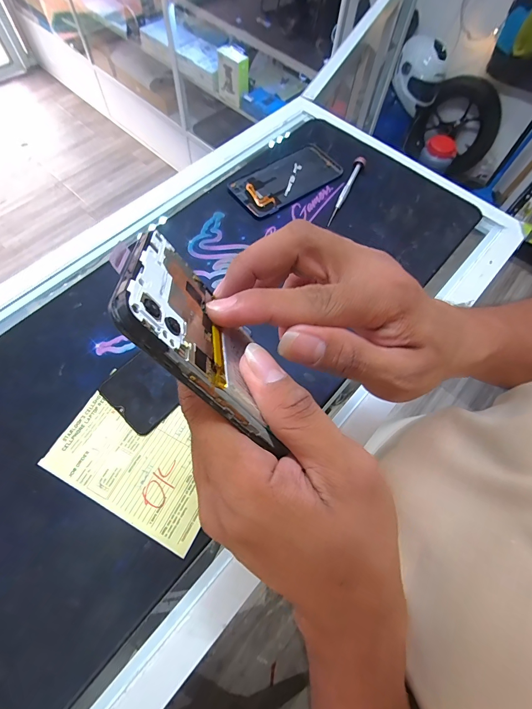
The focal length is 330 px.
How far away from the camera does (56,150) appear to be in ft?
6.62

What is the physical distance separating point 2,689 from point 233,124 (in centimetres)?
188.2

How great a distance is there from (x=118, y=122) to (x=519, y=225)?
8.379ft

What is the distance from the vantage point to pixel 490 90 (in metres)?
1.74

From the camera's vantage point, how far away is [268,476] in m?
0.12

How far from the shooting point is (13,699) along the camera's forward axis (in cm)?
23.0

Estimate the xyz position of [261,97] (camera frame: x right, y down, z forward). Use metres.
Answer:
(-0.017, -1.045, 1.339)

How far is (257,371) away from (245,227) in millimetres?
324

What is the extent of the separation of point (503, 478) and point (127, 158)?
97.23 inches

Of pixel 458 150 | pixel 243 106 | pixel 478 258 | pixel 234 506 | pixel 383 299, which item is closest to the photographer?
pixel 234 506

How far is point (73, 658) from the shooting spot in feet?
0.79

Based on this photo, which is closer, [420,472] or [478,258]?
[420,472]

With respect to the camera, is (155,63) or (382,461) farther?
(155,63)

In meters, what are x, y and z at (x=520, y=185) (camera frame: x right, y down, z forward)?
(1.396, -0.930, 1.808)

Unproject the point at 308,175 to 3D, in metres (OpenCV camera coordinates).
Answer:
(0.060, -0.252, 0.462)

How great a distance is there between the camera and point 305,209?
1.439ft

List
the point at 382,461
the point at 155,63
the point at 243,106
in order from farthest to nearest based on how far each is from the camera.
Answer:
the point at 155,63
the point at 243,106
the point at 382,461

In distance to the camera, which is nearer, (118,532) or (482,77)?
(118,532)

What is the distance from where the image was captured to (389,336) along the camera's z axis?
0.17m

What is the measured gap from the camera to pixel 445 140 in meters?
1.77

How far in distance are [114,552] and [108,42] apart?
94.80 inches

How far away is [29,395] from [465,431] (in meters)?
0.39

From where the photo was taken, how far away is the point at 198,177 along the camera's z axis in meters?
0.46
